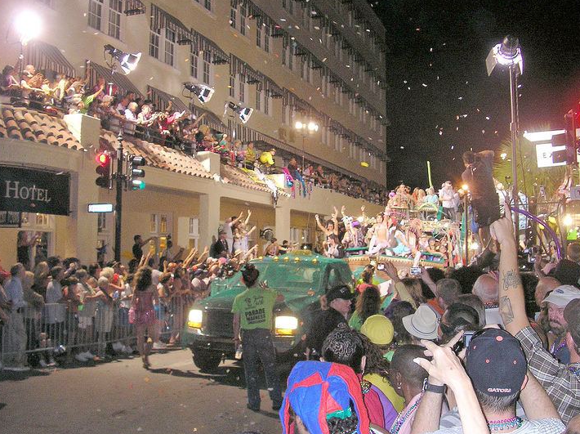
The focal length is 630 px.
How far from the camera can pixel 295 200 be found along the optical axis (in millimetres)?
28885

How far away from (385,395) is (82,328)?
28.3 feet

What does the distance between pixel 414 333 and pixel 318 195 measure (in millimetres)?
27950

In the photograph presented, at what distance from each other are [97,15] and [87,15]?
68cm

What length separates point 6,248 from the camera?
15.6m

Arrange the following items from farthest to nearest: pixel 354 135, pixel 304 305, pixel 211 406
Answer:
pixel 354 135 > pixel 304 305 > pixel 211 406

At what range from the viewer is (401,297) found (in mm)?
6637

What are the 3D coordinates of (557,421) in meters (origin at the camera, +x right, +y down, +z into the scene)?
(1.16, 0.88, 2.72)

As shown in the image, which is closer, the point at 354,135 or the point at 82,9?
the point at 82,9

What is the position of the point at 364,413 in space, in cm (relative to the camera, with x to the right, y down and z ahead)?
(31, 82, 265)

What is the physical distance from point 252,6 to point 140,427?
24868 mm

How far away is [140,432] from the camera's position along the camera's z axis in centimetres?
673

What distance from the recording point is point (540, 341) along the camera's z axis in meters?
3.48

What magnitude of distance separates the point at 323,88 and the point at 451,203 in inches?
718

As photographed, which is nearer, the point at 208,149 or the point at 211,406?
the point at 211,406

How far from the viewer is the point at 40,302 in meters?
10.7

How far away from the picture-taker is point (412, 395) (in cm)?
356

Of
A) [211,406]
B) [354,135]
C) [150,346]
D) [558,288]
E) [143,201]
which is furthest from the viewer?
[354,135]

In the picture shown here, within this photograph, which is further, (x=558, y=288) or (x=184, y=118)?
(x=184, y=118)

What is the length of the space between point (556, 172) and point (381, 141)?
19.9 m

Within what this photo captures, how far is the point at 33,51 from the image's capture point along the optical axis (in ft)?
52.3

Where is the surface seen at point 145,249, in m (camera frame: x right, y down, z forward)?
(-5.06, 1.14, 22.05)

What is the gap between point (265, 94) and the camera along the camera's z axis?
1241 inches
